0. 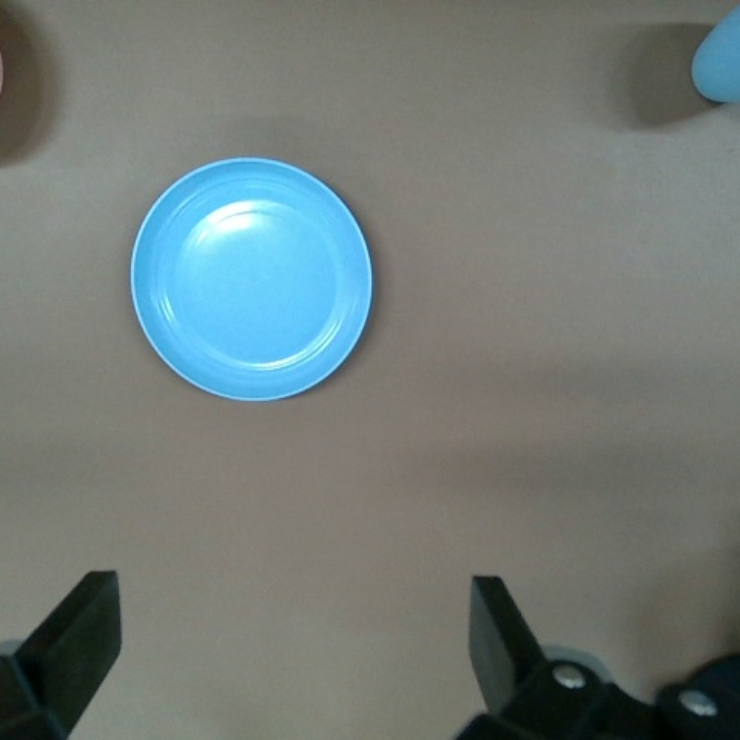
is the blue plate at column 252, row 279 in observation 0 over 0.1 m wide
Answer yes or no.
Yes.

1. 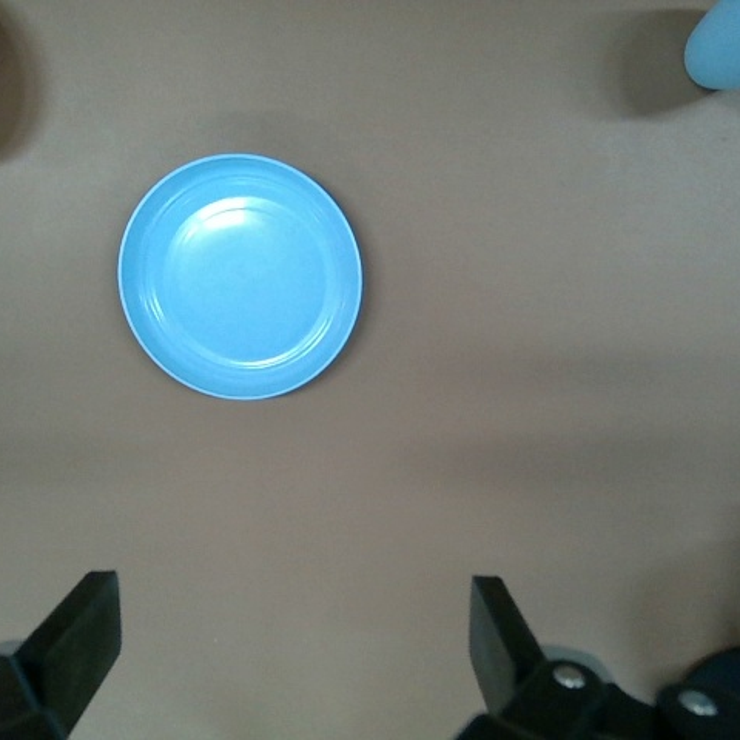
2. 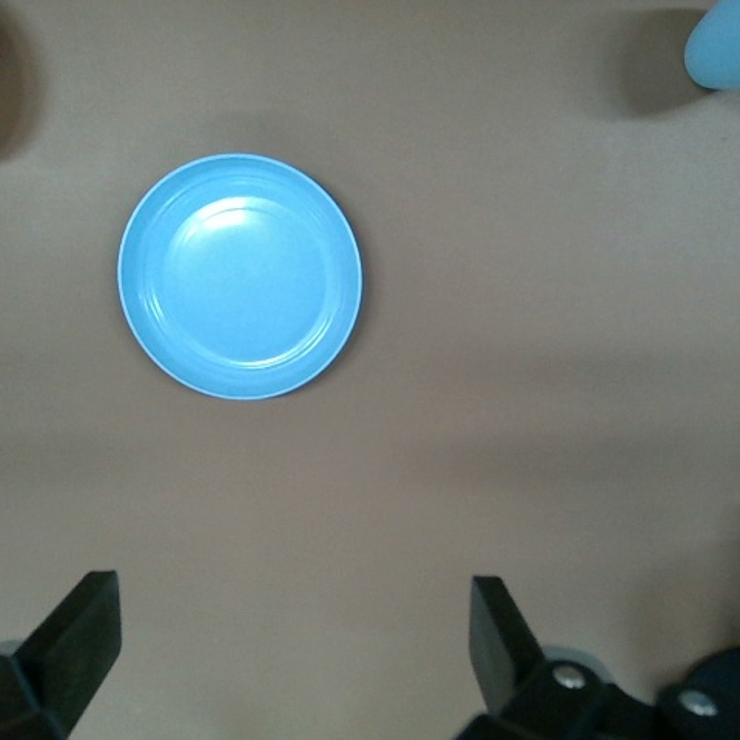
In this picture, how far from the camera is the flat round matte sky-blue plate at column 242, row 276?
Close to 0.502 m.

